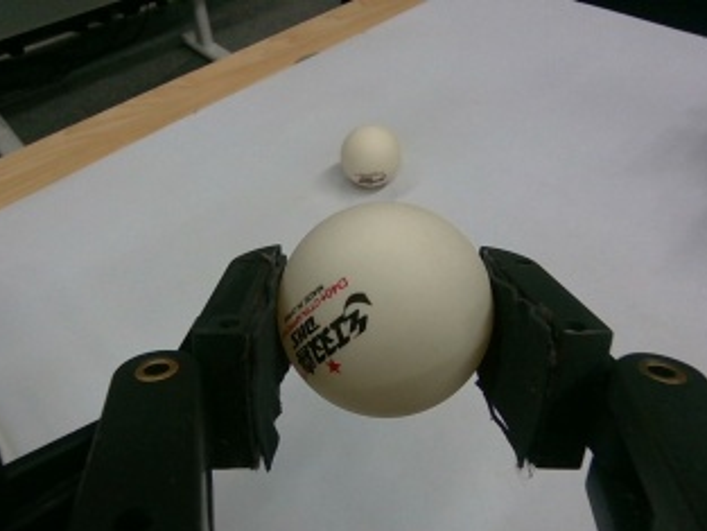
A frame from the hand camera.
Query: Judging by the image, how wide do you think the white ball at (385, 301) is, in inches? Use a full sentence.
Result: The white ball at (385, 301) measures 1.3 in across.
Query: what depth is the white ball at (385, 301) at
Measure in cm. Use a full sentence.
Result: The white ball at (385, 301) has a depth from the camera of 6.8 cm.
